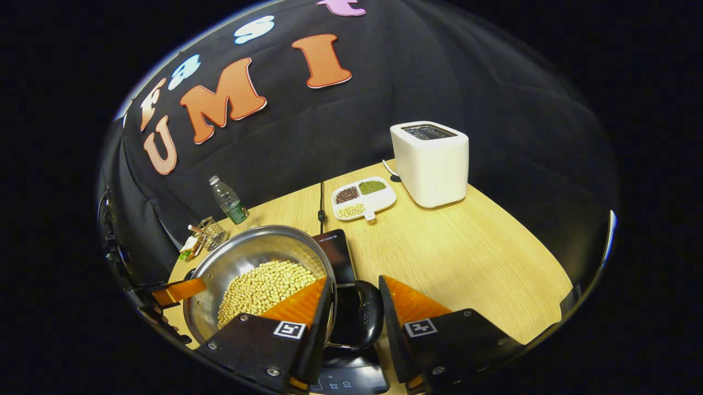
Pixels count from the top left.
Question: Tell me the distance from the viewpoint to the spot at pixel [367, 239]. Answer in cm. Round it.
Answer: 34 centimeters.

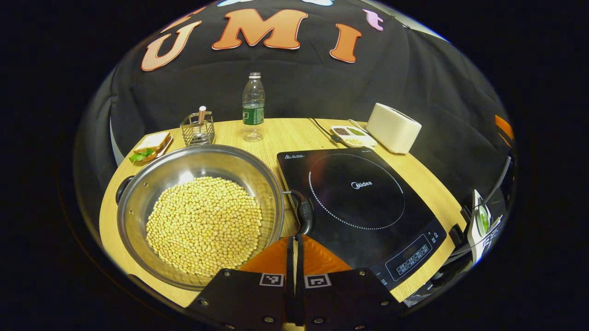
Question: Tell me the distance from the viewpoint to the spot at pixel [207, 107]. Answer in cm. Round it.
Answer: 53 centimeters.

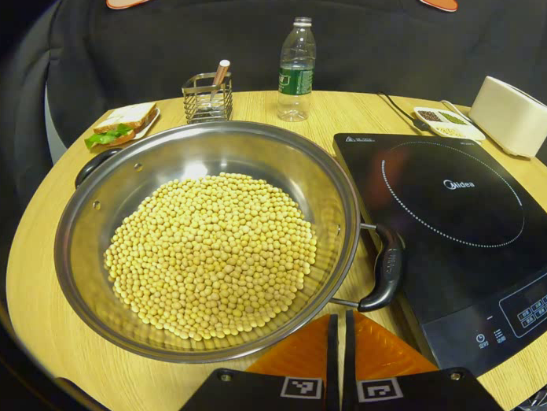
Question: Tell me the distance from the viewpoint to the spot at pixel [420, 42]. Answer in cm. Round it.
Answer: 51 centimeters.

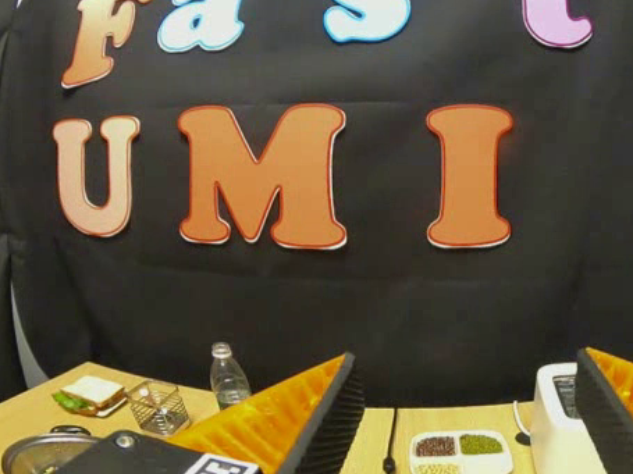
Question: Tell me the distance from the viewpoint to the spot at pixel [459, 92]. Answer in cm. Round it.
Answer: 82 centimeters.

